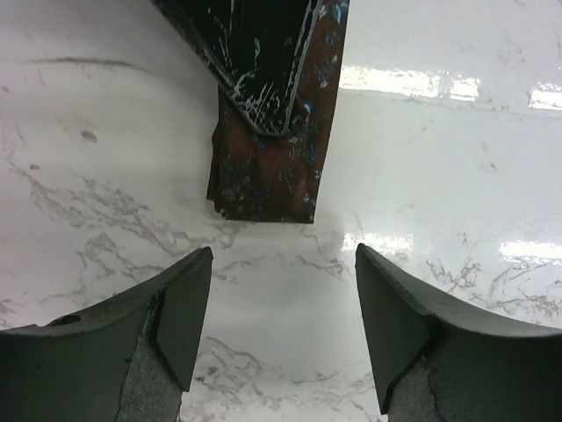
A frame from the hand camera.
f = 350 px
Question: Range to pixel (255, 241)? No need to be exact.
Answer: 17 cm

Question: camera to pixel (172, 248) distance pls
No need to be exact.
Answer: 16 cm

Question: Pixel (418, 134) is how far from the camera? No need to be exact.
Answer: 16 cm

